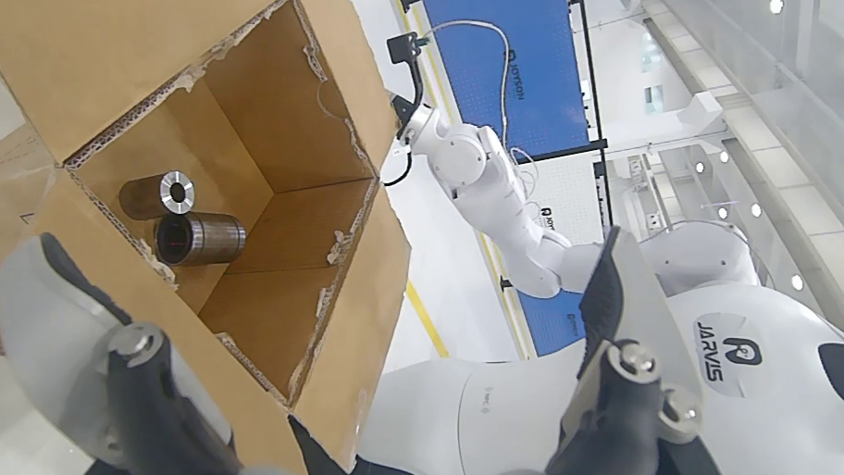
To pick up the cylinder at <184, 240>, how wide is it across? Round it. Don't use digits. Two inches.
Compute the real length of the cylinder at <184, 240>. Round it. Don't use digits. Three inches.
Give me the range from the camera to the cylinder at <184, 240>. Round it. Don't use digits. Sixteen inches.
